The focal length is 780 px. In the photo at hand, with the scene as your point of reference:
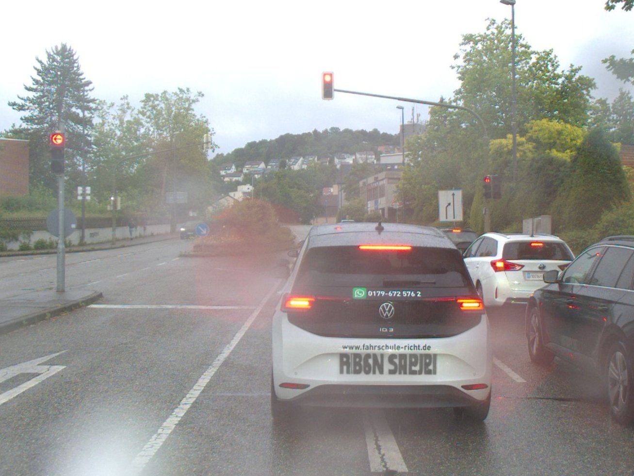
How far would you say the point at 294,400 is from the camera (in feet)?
19.1

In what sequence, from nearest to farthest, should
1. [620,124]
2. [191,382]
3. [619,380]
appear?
[619,380], [191,382], [620,124]

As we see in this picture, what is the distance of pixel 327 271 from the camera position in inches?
231

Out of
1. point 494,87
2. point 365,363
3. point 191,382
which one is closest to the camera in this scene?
point 365,363

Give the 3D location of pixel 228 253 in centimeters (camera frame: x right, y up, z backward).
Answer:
(-397, -68, -3562)

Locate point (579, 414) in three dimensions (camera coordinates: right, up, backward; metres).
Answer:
(2.21, -1.41, -6.52)

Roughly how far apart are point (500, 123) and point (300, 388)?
163 ft

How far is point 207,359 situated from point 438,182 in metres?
41.7

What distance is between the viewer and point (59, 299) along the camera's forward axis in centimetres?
1508

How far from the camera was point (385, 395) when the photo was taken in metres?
5.67

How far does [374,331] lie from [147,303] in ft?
34.6

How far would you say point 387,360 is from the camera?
5.67 metres

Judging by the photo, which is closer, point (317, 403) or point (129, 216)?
point (317, 403)

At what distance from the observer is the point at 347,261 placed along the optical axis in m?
5.78

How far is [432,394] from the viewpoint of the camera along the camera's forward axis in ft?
18.8

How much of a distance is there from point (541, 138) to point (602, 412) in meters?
44.1

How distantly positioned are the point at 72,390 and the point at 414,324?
3.60 m

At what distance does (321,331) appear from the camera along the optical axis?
5.86 metres

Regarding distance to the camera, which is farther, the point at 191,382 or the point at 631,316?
the point at 191,382

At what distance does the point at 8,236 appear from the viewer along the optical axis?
44.0 meters

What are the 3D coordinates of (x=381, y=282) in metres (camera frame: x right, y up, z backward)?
(0.48, -0.31, -5.78)

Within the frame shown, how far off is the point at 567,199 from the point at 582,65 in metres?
33.0

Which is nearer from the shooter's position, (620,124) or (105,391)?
(105,391)
